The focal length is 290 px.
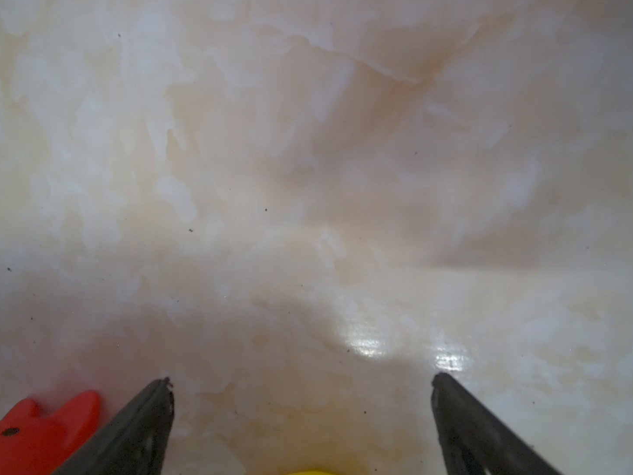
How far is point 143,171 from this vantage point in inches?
5.66

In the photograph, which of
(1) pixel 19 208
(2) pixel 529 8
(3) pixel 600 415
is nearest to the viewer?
(2) pixel 529 8

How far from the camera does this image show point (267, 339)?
0.155m

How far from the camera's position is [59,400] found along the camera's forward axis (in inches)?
7.65

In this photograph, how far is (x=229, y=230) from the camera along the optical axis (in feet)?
0.473

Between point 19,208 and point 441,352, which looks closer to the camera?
point 441,352

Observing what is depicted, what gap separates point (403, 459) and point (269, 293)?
10.8cm

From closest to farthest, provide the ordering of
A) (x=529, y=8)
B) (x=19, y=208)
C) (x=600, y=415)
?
1. (x=529, y=8)
2. (x=600, y=415)
3. (x=19, y=208)

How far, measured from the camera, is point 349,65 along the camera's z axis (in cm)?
11.8

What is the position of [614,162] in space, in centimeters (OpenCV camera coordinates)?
(10.9, -2.6, 11.3)

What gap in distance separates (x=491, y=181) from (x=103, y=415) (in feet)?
0.846

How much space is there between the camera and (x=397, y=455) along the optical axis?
15.9 centimetres

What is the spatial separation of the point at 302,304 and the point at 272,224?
4.0 centimetres

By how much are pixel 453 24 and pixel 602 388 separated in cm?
15.3

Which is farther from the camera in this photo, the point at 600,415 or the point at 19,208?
the point at 19,208

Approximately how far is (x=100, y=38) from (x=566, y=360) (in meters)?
0.251

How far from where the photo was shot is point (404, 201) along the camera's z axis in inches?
5.03

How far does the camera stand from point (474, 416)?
0.080 meters

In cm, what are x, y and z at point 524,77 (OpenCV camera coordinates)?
(7.6, -5.5, 11.0)

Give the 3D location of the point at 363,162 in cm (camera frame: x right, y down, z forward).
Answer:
(2.0, -3.0, 12.6)

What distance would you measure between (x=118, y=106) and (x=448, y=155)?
15.5 cm

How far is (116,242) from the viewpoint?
156 millimetres

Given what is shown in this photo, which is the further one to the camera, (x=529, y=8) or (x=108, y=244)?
(x=108, y=244)
